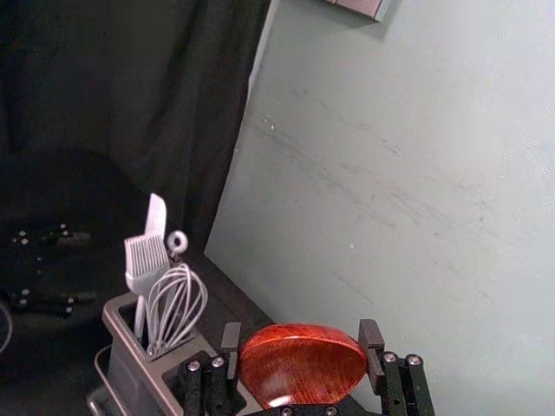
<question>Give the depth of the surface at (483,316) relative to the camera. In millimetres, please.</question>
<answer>651 millimetres</answer>
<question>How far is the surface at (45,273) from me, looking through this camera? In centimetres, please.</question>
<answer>49.9 centimetres</answer>
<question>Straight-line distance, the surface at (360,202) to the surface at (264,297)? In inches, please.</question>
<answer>17.3 inches</answer>
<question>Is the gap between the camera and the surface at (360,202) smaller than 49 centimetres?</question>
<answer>no</answer>
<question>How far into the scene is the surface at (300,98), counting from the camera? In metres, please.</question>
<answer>0.791 metres</answer>
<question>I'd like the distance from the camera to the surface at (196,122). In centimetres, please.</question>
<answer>87.5 centimetres</answer>
